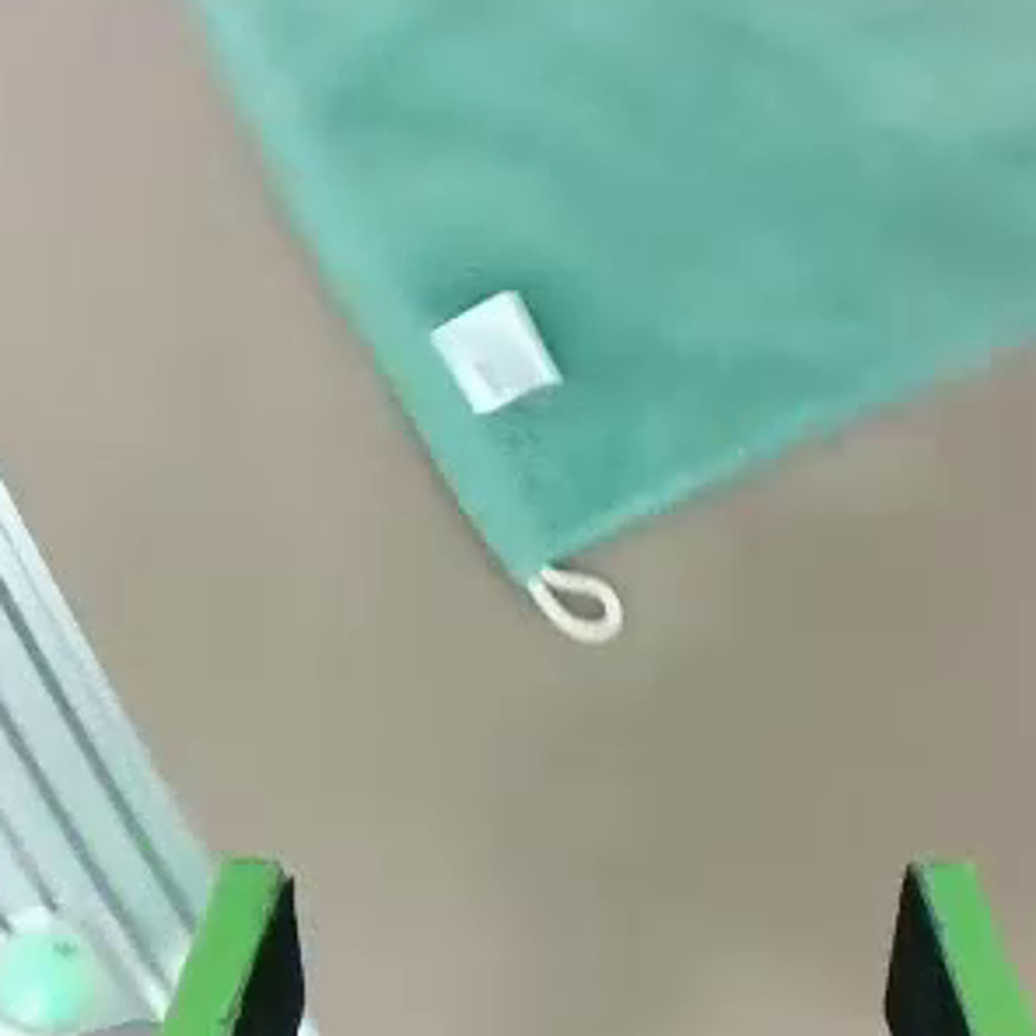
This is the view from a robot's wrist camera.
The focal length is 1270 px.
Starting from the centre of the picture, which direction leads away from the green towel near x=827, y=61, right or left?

left

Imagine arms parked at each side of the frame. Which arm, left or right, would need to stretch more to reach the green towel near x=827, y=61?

left

